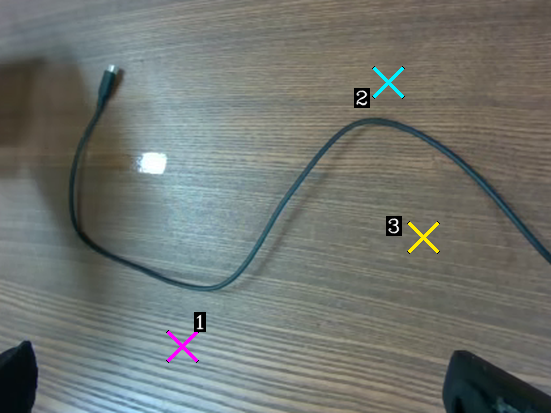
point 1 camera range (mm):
334
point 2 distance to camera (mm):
313
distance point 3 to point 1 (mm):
201
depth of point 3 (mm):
292
